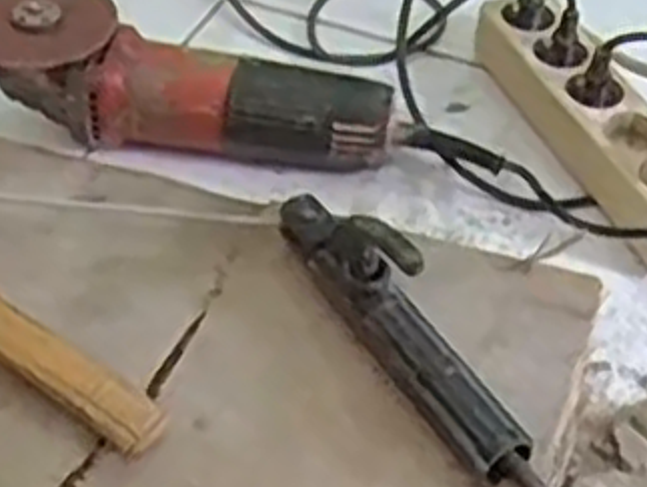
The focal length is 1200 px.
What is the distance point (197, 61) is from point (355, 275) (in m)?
0.22

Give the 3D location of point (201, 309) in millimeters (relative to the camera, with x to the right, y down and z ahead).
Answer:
(-66, 35, 669)

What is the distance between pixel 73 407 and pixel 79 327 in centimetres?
6.5

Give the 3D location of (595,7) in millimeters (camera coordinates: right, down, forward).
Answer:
(223, -194, 962)

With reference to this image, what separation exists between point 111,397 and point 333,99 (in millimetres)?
238

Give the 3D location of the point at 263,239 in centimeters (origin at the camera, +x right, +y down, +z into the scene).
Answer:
(-3.4, -0.3, 69.1)

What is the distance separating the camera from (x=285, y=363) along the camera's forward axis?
639 millimetres

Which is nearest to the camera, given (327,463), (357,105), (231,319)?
(327,463)

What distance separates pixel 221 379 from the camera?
0.64 metres

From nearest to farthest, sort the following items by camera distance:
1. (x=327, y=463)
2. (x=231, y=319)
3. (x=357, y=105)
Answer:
1. (x=327, y=463)
2. (x=231, y=319)
3. (x=357, y=105)

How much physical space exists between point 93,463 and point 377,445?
13.7cm

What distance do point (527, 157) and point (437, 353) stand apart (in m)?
0.24

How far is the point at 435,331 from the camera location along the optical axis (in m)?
0.61

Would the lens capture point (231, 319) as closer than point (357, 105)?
Yes

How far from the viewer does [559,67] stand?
78.5cm

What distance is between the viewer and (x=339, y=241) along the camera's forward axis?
24.49 inches

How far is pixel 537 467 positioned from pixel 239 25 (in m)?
0.45

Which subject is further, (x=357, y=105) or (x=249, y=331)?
(x=357, y=105)

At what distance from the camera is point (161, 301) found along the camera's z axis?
2.212 ft

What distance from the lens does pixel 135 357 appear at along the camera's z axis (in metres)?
0.65

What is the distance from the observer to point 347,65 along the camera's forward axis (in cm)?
83.8

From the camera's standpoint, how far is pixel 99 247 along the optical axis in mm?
714
